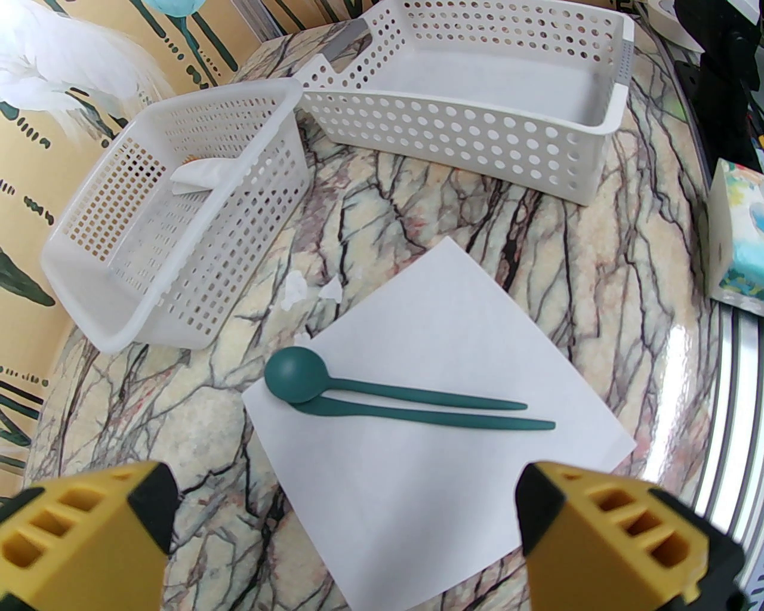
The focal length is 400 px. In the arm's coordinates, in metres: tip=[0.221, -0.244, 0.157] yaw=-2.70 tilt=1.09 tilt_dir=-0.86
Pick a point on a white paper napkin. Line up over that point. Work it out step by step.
White paper napkin: pixel (404, 508)
Spot straight below the gripper: (443, 490)
Offset right in the picture ≈ -0.025 m
Offset up in the picture ≈ -0.008 m
Picture right, in the arm's axes = (cos(yaw), sin(yaw)) = (cos(-2.70), sin(-2.70)) = (-0.904, -0.427)
Picture up, in the arm's axes = (-sin(yaw), cos(yaw)) = (0.427, -0.904)
Move = offset right × picture right + offset up × picture up = -0.025 × (-0.904, -0.427) + (-0.008) × (0.427, -0.904) = (0.019, 0.018) m
New position = tip + move = (0.221, -0.244) + (0.019, 0.018) = (0.240, -0.226) m
Length of the move = √(0.019² + 0.018²) = 0.026 m
Lined up to begin with (within 0.02 m)? 0.026 ≥ 0.02, so no
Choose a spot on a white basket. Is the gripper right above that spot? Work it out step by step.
White basket: pixel (141, 262)
Spot straight below the gripper: (443, 490)
Offset right in the picture ≈ -0.327 m
Offset up in the picture ≈ 0.261 m
Picture right, in the arm's axes = (cos(yaw), sin(yaw)) = (cos(-2.70), sin(-2.70)) = (-0.904, -0.427)
Picture up, in the arm's axes = (-sin(yaw), cos(yaw)) = (0.427, -0.904)
Move = offset right × picture right + offset up × picture up = -0.327 × (-0.904, -0.427) + 0.261 × (0.427, -0.904) = (0.407, -0.096) m
New position = tip + move = (0.221, -0.244) + (0.407, -0.096) = (0.628, -0.340) m
Length of the move = √(0.407² + (-0.096)²) = 0.418 m
Lined up (within 0.02 m)? 0.418 ≥ 0.02, so no
